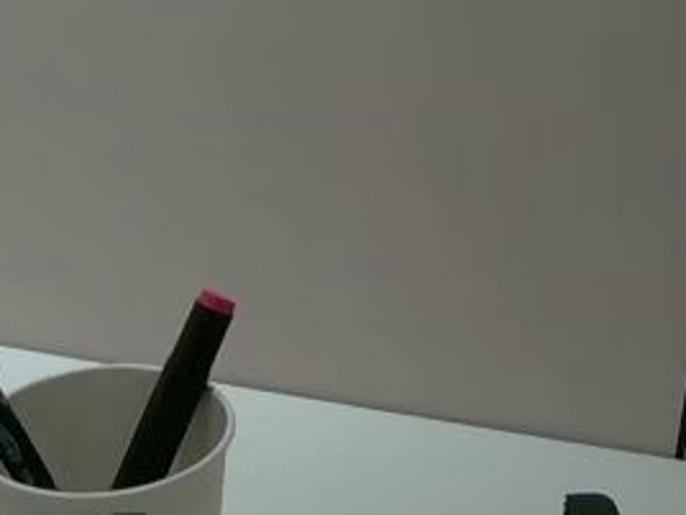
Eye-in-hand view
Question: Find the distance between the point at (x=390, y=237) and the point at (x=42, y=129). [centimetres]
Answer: 21.3

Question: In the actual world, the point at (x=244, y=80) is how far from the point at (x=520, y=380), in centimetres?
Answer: 22.0

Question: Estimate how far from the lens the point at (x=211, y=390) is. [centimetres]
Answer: 37.2

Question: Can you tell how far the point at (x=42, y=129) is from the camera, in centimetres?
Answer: 58.2

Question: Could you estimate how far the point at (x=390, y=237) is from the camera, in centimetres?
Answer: 54.5

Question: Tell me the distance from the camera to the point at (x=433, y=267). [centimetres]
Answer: 54.3

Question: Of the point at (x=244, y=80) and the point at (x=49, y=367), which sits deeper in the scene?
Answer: point at (x=49, y=367)

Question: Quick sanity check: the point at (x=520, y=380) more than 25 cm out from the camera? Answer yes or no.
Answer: Yes

